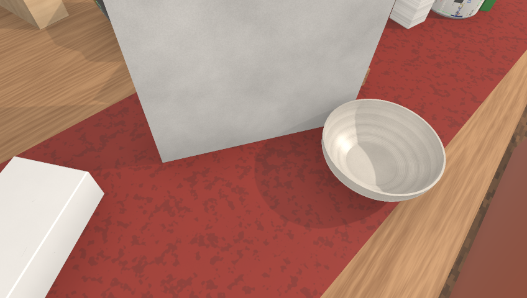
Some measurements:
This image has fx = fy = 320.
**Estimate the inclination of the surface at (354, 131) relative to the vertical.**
approx. 58°

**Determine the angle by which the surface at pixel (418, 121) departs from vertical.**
approx. 6°

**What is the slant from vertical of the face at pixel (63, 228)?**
approx. 0°

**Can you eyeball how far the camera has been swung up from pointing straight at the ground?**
approx. 36°

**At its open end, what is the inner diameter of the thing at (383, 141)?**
approx. 0.097m

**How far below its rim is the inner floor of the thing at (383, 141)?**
approx. 0.032m

